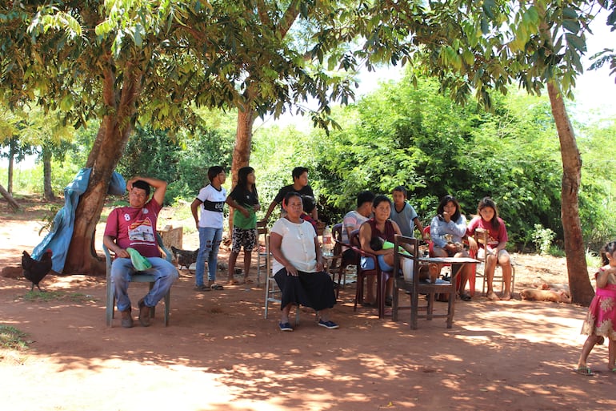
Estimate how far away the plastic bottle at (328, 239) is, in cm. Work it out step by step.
Endpoints: (327, 226), (329, 256)
Actual size ≈ 36.0 cm
Apparent size = √((329 − 327)² + (256 − 226)²) = 30 px
Focal length ≈ 630 px
Depth = focal length × actual size / apparent size = 630 × 36.0 / 30 = 756.0 cm
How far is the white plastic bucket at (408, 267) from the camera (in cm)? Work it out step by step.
Endpoints: (407, 257), (406, 280)
Actual size ≈ 24.0 cm
Apparent size = √((407 − 406)² + (280 − 257)²) = 23 px
Depth = focal length × actual size / apparent size = 630 × 24.0 / 23 = 657.4 cm
